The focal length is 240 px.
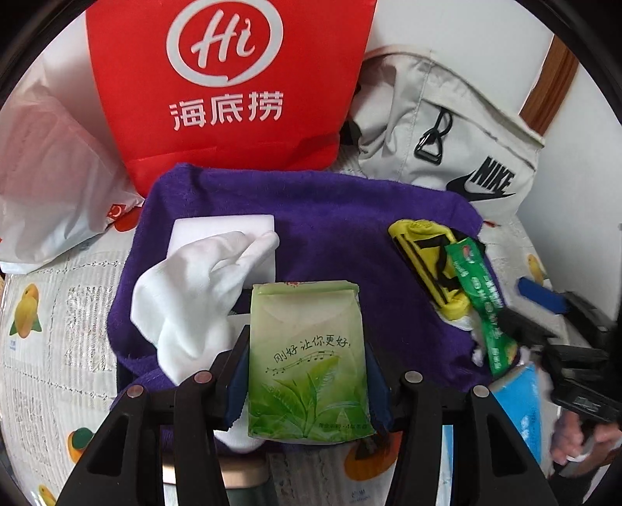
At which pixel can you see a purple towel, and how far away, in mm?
[331,234], 217 mm

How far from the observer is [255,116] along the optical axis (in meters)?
0.170

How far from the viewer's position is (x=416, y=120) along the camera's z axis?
193mm

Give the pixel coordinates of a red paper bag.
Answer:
[229,86]

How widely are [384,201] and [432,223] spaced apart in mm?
54

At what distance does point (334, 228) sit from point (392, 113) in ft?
0.460

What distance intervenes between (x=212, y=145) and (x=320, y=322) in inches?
7.24

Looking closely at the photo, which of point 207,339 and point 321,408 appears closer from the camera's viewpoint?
point 321,408

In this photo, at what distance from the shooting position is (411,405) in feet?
0.215

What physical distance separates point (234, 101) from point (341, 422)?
22.4 centimetres

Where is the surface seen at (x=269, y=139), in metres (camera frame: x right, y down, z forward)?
(-0.034, -0.120, 0.195)

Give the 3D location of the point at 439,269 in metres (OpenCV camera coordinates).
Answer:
(0.117, -0.001, 0.188)

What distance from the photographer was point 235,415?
0.072 metres

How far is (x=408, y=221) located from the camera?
0.215m

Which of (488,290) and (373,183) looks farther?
(373,183)

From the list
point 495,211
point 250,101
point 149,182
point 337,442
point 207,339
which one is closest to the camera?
point 337,442

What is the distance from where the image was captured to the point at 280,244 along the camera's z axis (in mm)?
203

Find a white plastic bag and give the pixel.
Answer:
(51, 187)

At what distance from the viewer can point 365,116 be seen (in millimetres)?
210

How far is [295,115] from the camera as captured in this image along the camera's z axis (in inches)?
7.02
